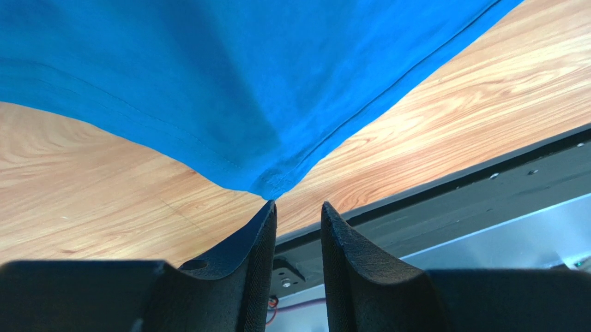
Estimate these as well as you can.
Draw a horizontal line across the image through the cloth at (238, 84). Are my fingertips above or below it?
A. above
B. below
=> B. below
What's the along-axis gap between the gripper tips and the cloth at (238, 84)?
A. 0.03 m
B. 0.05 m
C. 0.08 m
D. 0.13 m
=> A. 0.03 m
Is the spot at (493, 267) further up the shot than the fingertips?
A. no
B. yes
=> A. no
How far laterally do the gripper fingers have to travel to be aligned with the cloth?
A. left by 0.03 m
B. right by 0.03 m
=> A. left by 0.03 m
